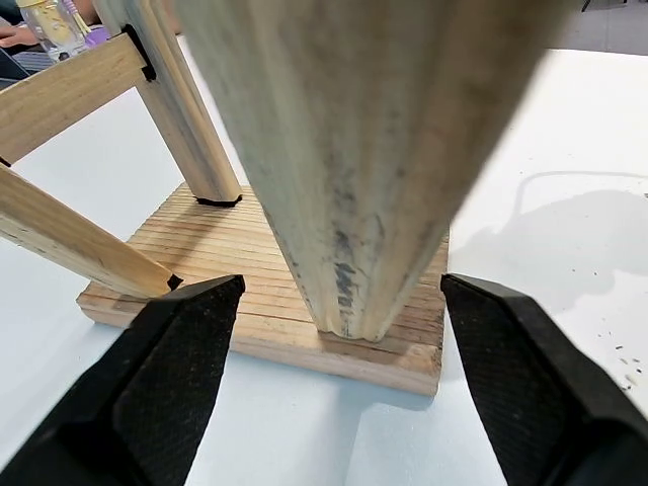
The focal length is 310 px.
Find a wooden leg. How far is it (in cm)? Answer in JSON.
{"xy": [36, 222], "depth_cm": 13.1}
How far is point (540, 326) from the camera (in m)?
0.062
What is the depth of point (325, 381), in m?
0.168
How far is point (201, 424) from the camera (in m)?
0.073
